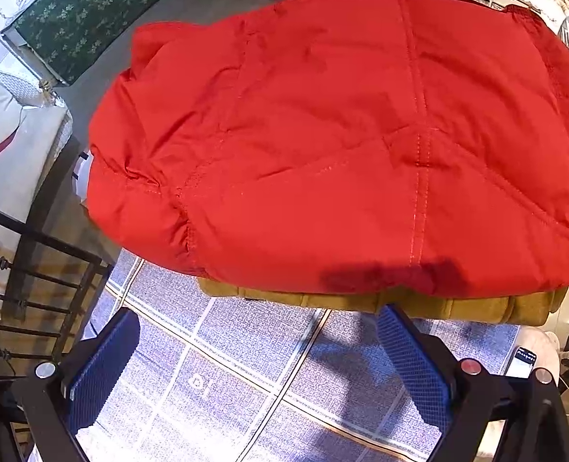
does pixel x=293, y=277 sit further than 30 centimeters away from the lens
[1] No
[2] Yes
[1] No

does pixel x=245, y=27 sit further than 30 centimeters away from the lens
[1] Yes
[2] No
[2] No

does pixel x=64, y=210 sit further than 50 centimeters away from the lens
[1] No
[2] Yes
[2] Yes

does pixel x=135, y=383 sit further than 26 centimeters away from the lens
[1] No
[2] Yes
[2] Yes

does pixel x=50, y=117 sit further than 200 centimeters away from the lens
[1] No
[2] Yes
[1] No

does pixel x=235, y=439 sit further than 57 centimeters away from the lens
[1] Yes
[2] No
[2] No

